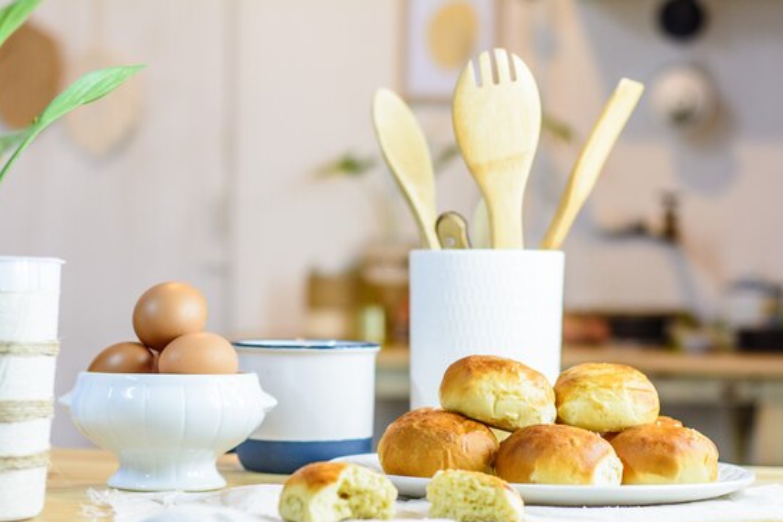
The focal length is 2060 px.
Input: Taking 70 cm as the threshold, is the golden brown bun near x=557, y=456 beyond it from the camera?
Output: yes
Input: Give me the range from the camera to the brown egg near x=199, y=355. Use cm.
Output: Approximately 142 cm.
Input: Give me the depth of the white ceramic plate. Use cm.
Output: 133 cm, roughly.
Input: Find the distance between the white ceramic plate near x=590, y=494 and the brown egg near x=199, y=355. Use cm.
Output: Around 29 cm.
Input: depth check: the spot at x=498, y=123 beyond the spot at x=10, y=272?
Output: yes
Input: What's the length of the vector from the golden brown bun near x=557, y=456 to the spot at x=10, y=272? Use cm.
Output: 37 cm or so.
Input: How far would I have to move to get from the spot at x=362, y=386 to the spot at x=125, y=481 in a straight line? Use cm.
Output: Around 22 cm, point to point.
